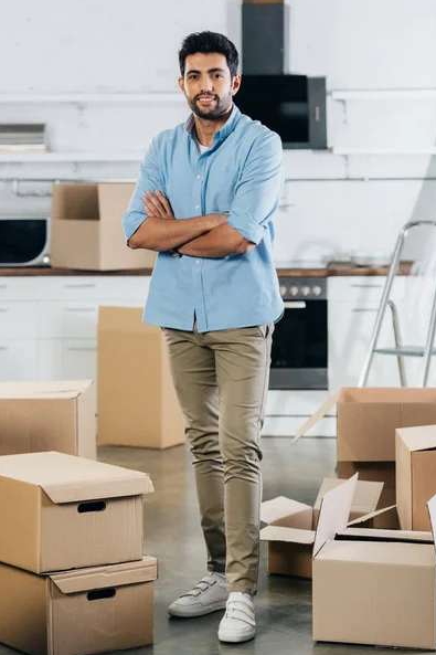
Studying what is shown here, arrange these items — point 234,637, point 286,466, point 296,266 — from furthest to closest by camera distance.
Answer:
point 296,266 → point 286,466 → point 234,637

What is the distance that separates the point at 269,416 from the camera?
372 inches

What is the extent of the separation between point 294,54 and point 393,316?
193 centimetres

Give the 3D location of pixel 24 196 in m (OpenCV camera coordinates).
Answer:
(-1.21, -0.82, 10.43)

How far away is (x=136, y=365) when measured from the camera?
28.7 ft

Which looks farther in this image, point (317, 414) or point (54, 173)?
point (54, 173)

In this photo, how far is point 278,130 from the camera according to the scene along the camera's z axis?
9869 millimetres

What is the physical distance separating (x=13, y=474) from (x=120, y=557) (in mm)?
348

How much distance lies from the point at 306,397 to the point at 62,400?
14.2 ft

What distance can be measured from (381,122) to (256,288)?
5880 mm

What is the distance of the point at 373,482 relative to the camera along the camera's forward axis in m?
5.38

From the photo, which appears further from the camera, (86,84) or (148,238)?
(86,84)

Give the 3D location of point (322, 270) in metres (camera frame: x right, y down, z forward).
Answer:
(0.58, -0.32, 9.18)

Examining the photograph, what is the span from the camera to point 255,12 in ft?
32.9

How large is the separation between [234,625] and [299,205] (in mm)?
6109

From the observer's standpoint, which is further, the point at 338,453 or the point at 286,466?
the point at 286,466

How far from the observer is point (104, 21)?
10248mm

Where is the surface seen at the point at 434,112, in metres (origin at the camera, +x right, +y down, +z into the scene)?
(1.31, -1.31, 10.15)

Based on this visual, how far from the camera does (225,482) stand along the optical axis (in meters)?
4.49

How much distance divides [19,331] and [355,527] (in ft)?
15.3

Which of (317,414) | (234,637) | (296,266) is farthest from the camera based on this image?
(296,266)

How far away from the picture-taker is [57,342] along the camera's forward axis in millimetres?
9414

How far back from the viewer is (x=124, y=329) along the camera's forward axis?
883cm
